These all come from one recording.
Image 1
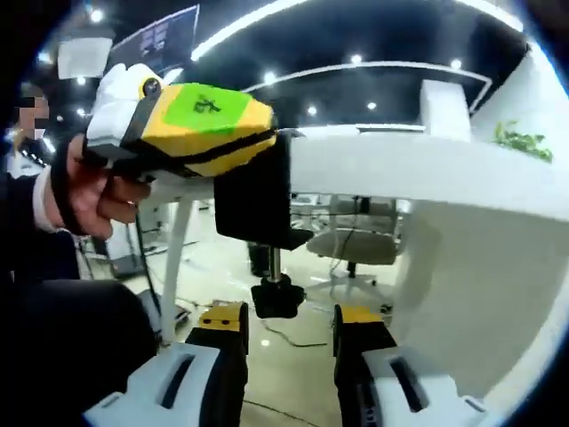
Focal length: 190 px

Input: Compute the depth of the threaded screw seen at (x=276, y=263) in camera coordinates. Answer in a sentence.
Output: The camera is separated from the threaded screw seen at (x=276, y=263) by 11.9 cm.
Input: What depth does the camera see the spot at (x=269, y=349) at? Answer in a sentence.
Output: Measured from the camera, the spot at (x=269, y=349) is 69.2 cm away.
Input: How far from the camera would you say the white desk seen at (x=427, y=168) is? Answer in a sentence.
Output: From the viewpoint of this photo, the white desk seen at (x=427, y=168) is 5.4 cm away.
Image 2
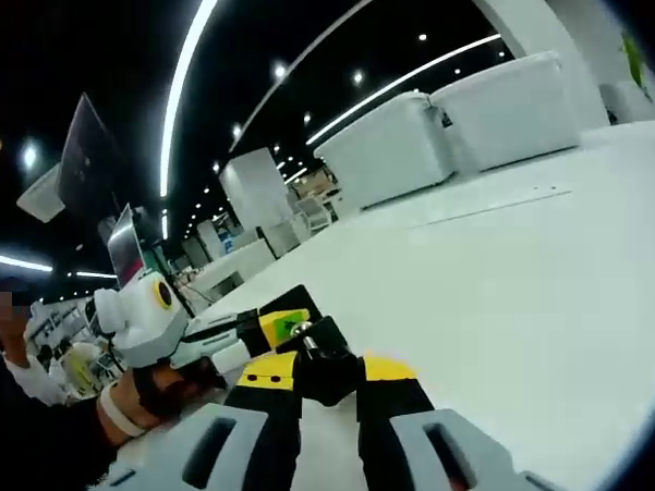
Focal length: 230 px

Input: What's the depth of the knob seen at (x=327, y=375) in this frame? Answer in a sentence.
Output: The knob seen at (x=327, y=375) is at a depth of 10.2 cm.
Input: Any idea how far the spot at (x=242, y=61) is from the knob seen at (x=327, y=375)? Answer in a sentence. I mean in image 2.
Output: The actual distance between the spot at (x=242, y=61) and the knob seen at (x=327, y=375) is close to 326.1 cm.
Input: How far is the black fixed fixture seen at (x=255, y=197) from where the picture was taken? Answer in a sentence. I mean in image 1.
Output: The black fixed fixture seen at (x=255, y=197) appears at a camera distance of 8.7 cm.
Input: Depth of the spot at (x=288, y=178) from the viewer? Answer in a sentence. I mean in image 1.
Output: The distance between the lens and the spot at (x=288, y=178) is 8.0 cm.
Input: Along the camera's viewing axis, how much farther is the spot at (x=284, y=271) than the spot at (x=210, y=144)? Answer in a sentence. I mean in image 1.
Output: Along the viewing axis, the spot at (x=284, y=271) lies beyond the spot at (x=210, y=144) by 152.7 cm.
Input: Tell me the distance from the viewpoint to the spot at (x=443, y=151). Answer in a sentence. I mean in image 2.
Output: The estimated depth of the spot at (x=443, y=151) from the camera is 57.9 cm.
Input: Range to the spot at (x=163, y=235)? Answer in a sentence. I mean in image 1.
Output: The distance from the camera to the spot at (x=163, y=235) is 195.5 cm.
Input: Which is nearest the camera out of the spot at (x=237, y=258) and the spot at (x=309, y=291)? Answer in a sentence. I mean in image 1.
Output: Weighing the spot at (x=237, y=258) against the spot at (x=309, y=291) for camera distance, the nearer is the spot at (x=309, y=291).
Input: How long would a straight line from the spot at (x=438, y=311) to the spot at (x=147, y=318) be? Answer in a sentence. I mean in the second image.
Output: In the real scene, the spot at (x=438, y=311) and the spot at (x=147, y=318) are separated by 22.6 cm, point to point.
